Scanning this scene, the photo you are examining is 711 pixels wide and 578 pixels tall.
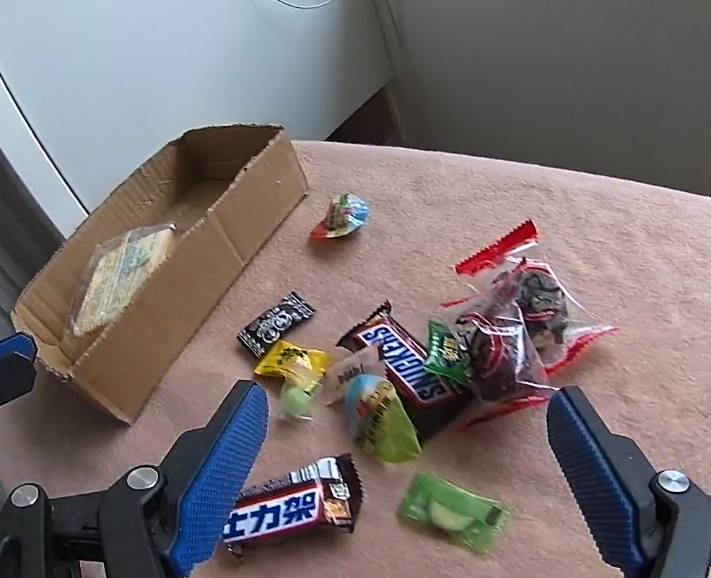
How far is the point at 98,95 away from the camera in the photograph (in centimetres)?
40.1

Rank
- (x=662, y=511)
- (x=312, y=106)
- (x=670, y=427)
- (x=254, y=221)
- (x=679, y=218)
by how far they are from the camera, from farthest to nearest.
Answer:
1. (x=312, y=106)
2. (x=254, y=221)
3. (x=679, y=218)
4. (x=670, y=427)
5. (x=662, y=511)

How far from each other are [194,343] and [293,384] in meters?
0.102

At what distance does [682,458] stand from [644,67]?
0.623m

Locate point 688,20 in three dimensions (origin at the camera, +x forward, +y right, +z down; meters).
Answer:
(0.413, 0.466, -0.386)

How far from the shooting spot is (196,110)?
0.515 meters

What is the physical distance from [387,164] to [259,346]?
193 millimetres

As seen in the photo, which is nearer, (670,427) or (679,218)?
(670,427)

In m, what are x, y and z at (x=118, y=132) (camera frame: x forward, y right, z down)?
(0.438, -0.277, -0.175)

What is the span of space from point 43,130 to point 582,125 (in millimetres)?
793

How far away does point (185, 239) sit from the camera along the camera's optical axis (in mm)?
279

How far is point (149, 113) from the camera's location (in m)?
0.461

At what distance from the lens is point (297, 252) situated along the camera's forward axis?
33.5 cm

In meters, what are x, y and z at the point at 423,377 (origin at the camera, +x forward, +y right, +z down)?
(0.214, 0.033, 0.044)

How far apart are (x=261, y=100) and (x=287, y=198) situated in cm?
31.5

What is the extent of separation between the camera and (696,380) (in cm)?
17.5

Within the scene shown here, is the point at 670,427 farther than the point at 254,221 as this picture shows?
No

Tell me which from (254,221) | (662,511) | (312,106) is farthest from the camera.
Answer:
(312,106)

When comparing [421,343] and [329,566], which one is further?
[421,343]

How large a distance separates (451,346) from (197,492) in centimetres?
16.6

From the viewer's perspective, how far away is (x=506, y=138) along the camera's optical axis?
78.3cm

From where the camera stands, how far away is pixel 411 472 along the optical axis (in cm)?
20.0

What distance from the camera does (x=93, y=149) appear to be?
41.7 centimetres
